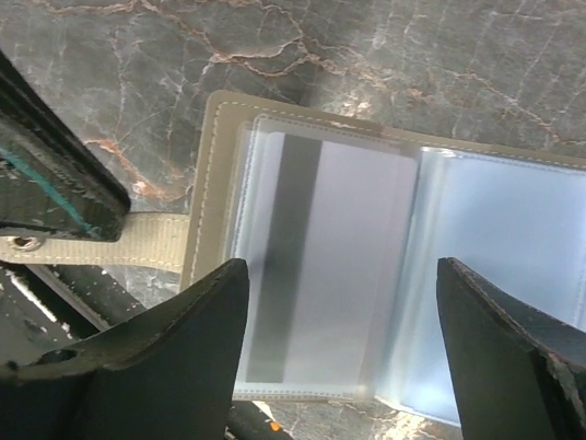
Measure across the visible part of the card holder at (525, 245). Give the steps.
Actual size ≈ 10.5 cm
Edges: (293, 398), (343, 117)
Size in pixels = √((343 − 293)² + (398 − 117)²) = 285 px
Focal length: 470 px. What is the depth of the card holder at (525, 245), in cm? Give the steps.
Distance from the camera = focal length × actual size ÷ size in pixels = 470 × 10.5 ÷ 285 = 17.3 cm
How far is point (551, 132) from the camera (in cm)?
16.5
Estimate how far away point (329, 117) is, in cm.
17.7
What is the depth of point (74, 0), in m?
0.213
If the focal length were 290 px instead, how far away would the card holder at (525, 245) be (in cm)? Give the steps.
Distance from the camera = focal length × actual size ÷ size in pixels = 290 × 10.5 ÷ 285 = 10.7 cm
